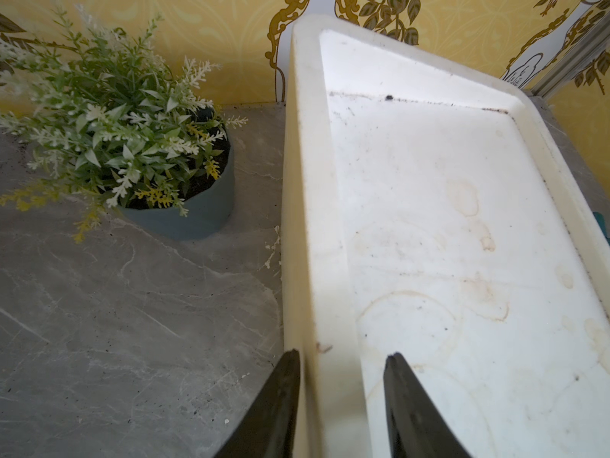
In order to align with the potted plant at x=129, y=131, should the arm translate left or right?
left
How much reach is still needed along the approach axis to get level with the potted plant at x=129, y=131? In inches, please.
5.3
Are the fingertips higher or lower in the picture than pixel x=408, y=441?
higher
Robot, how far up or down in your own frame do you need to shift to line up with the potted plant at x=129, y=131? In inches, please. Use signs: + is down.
-2.3
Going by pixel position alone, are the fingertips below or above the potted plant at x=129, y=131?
below
